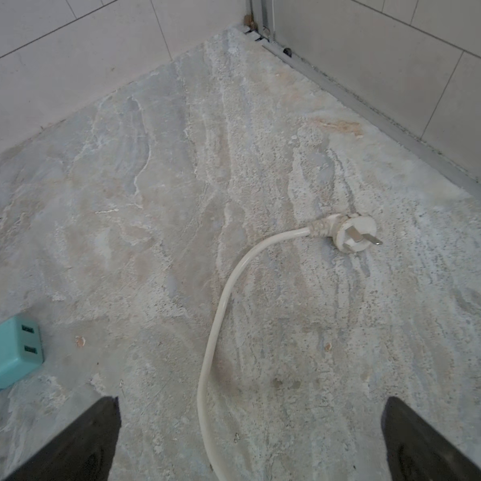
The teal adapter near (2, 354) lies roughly 0.21 m from the fingertips.
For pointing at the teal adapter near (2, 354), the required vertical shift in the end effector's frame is down.
